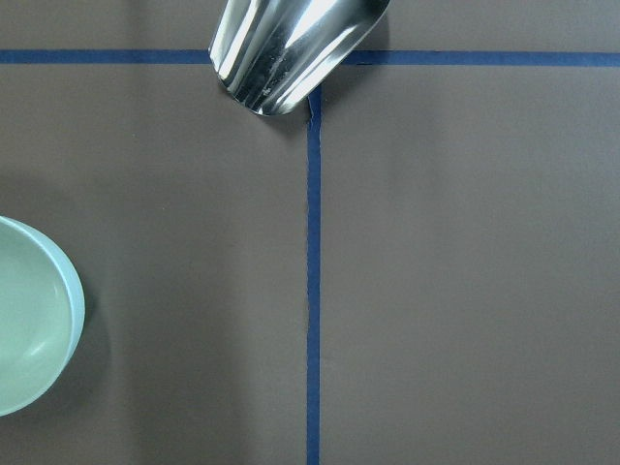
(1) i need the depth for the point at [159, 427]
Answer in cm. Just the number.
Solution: 35.4
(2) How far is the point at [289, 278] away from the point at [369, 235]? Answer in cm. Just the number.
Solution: 7.0
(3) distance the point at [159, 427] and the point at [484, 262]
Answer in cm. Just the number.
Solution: 28.8
